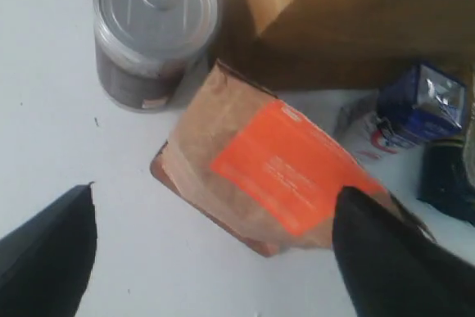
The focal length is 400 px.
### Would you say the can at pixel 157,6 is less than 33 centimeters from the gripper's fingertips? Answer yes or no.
Yes.

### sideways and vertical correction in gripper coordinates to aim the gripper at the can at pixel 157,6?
Left by 3.4 centimeters; up by 4.3 centimeters.

